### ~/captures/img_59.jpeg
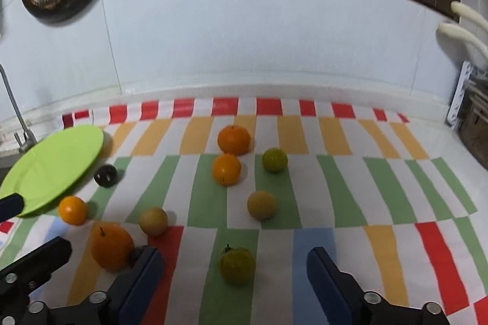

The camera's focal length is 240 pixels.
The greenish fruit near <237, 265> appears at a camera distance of 16.7 centimetres.
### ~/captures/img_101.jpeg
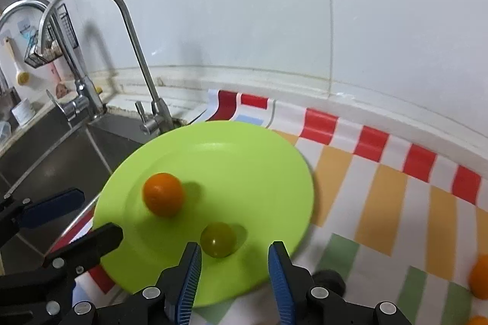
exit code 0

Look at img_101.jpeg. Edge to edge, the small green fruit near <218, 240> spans 2.9 centimetres.
